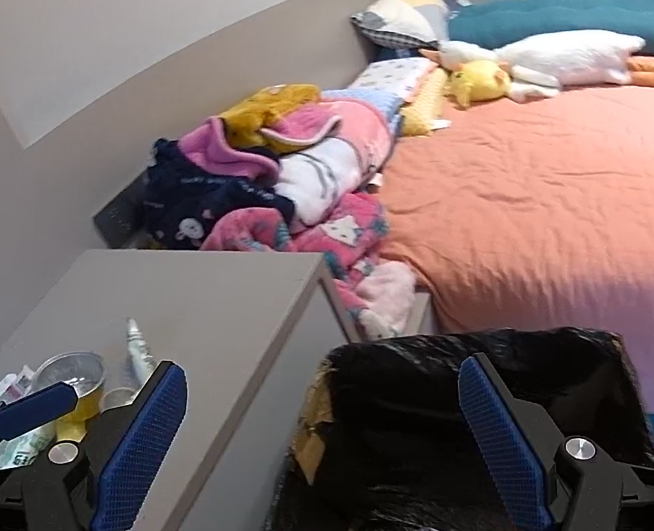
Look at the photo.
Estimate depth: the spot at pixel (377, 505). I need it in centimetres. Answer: 47.2 centimetres.
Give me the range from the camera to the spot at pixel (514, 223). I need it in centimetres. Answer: 80.6 centimetres.
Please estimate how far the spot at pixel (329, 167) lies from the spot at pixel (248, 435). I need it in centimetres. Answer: 62.2 centimetres.
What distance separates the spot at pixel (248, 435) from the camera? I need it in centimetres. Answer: 34.4 centimetres.
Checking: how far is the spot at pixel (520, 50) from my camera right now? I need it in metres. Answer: 1.230 metres.
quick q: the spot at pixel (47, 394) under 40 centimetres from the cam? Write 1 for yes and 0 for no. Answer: 1
